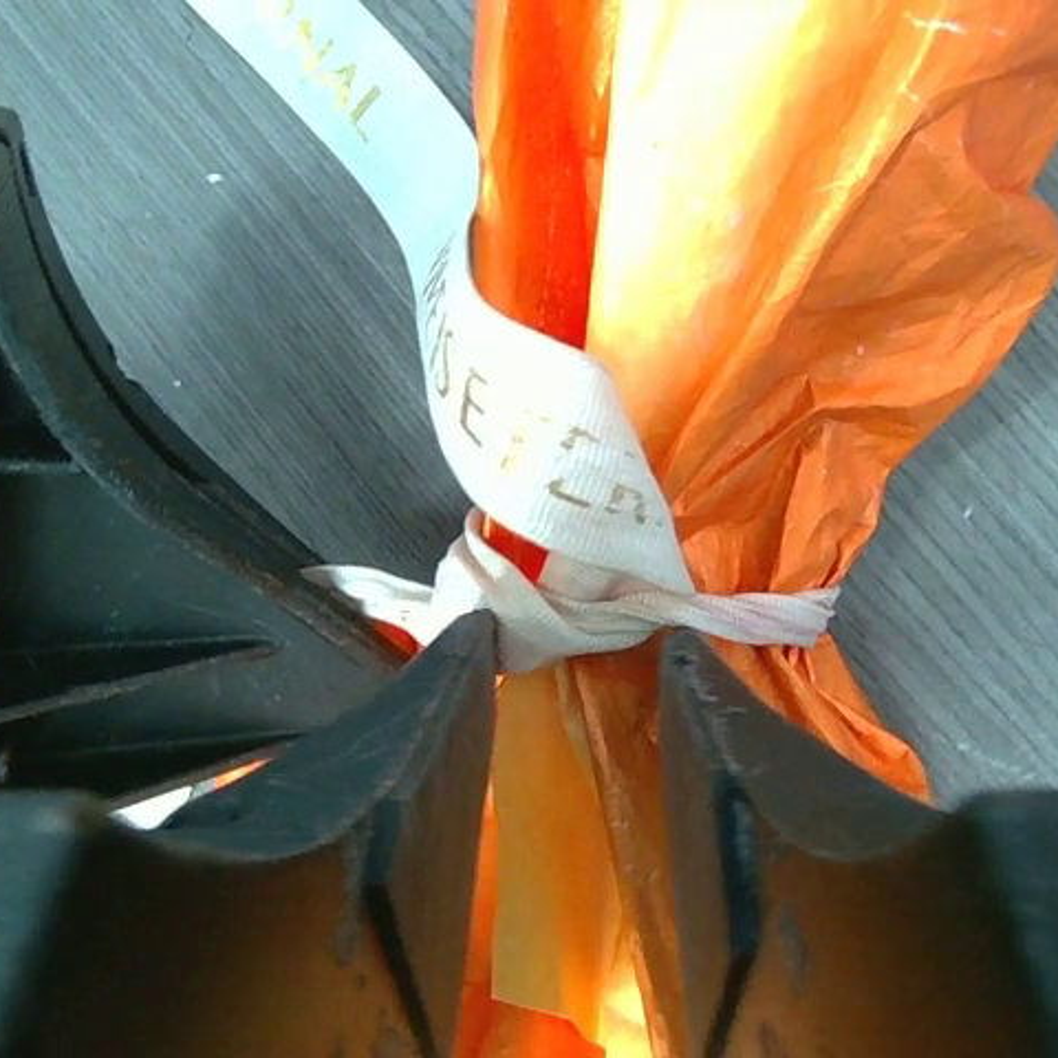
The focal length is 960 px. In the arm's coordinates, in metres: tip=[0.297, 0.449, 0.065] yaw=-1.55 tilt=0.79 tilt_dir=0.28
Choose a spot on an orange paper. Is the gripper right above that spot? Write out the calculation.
Orange paper: pixel (763, 225)
Where the gripper would land: (572, 640)
Gap right in the image ≈ 0.030 m
Gap up in the image ≈ 0.058 m
Image right, in the arm's axes = (cos(yaw), sin(yaw)) = (cos(-1.55), sin(-1.55)) = (0.021, -1.000)
Image up, in the arm's axes = (-sin(yaw), cos(yaw)) = (1.000, 0.021)
Move = gap right × image right + gap up × image up = 0.030 × (0.021, -1.000) + 0.058 × (1.000, 0.021) = (0.059, -0.029) m
Goal = tip + move = (0.297, 0.449) + (0.059, -0.029) = (0.356, 0.420) m
Length of the move = √(0.059² + (-0.029)²) = 0.066 m
Lined up (within 0.02 m)? 0.066 ≥ 0.02, so no
